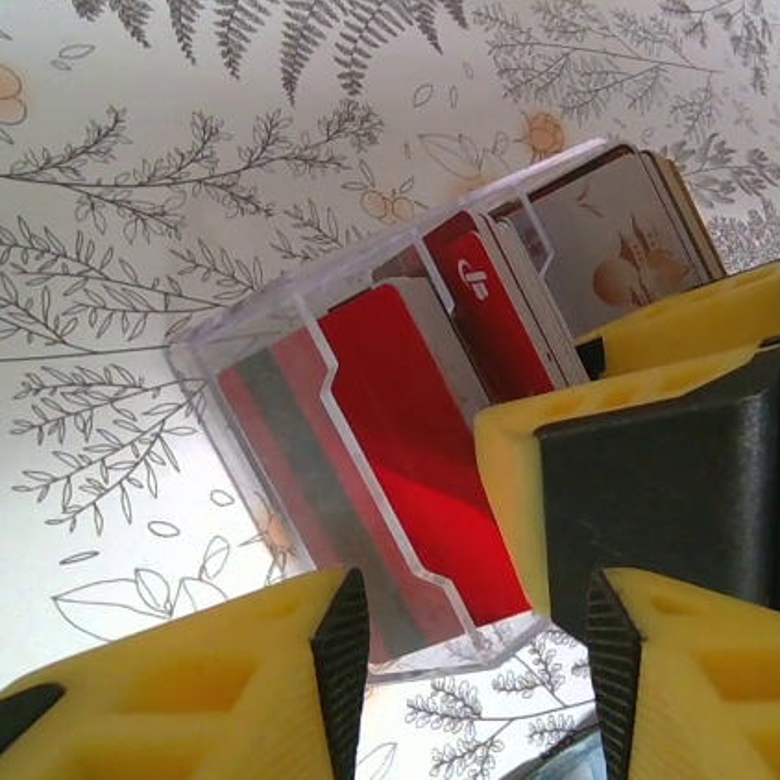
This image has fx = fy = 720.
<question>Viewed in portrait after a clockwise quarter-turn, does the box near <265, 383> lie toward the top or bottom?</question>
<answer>top</answer>
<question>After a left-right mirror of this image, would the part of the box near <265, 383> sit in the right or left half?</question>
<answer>right</answer>
